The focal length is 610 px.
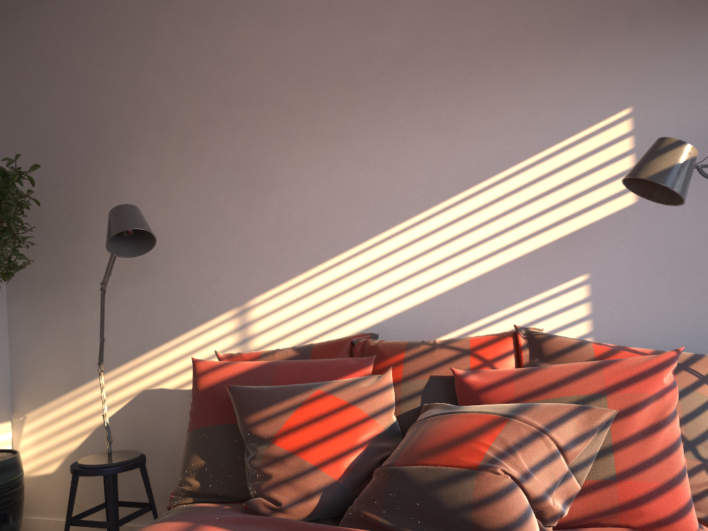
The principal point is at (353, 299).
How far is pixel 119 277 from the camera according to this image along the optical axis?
3.21 m

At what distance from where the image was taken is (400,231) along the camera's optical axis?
2.72 m

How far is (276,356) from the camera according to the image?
2.62 m

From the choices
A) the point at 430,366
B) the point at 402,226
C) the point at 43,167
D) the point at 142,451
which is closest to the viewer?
the point at 430,366

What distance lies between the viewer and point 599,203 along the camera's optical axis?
2.45m

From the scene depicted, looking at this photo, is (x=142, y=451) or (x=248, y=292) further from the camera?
(x=142, y=451)

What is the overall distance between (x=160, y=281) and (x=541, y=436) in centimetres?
215

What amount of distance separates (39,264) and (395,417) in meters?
2.33

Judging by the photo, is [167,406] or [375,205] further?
[167,406]

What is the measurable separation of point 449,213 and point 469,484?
4.57ft

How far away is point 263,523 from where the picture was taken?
1.73 m

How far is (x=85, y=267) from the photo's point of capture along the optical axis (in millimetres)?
3288

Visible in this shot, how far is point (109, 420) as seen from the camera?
324 centimetres

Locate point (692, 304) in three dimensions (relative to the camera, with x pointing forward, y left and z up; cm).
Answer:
(234, -129, -2)

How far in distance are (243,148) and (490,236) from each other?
4.16 ft

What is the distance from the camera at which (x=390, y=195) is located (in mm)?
2729

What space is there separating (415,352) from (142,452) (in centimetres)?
166

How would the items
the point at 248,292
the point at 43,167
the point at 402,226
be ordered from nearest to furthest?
1. the point at 402,226
2. the point at 248,292
3. the point at 43,167

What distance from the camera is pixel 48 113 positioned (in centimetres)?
337

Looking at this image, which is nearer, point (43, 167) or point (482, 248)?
point (482, 248)

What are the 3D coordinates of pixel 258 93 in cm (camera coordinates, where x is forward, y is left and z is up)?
(294, 46, 99)

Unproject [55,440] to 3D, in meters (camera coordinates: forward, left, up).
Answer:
(3.36, 1.64, -0.77)

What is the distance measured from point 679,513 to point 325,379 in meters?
1.23
